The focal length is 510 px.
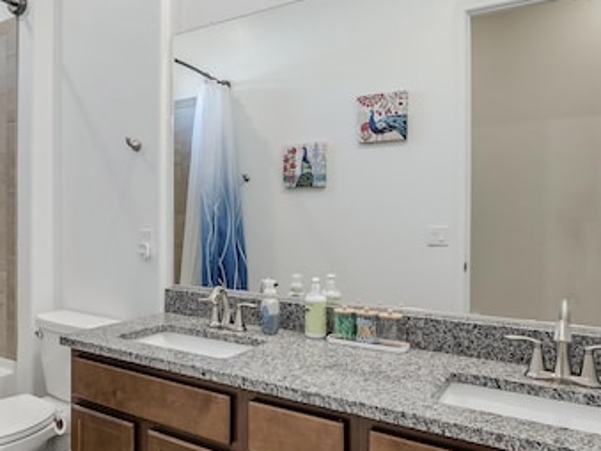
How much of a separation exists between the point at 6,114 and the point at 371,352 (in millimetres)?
2076

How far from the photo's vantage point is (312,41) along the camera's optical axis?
71.0 inches

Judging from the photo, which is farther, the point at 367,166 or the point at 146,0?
the point at 146,0

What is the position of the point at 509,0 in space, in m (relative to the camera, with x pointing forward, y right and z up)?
(1.57, 0.57, 0.64)

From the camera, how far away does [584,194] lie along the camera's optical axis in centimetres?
153

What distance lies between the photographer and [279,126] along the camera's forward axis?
6.09 feet

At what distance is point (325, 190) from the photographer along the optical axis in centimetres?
179

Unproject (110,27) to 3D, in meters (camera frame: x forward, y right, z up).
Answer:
(2.15, -0.85, 0.89)

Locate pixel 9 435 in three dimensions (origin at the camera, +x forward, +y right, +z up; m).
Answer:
(1.73, -1.07, -0.78)

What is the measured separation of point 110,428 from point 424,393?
941 mm

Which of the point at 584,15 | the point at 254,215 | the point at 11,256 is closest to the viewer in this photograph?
the point at 584,15

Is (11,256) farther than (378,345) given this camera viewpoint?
Yes

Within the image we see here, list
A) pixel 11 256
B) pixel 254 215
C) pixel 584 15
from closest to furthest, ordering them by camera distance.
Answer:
1. pixel 584 15
2. pixel 254 215
3. pixel 11 256

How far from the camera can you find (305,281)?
5.95 ft

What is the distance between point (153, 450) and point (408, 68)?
138 centimetres

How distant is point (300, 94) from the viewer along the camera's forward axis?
1.83 metres

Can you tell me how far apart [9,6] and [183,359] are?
200cm

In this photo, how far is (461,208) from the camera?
1615 mm

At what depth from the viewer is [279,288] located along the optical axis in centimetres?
185

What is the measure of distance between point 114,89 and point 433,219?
1.45 m

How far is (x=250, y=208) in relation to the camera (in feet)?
6.28

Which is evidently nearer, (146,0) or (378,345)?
(378,345)

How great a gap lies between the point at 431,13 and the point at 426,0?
44 mm
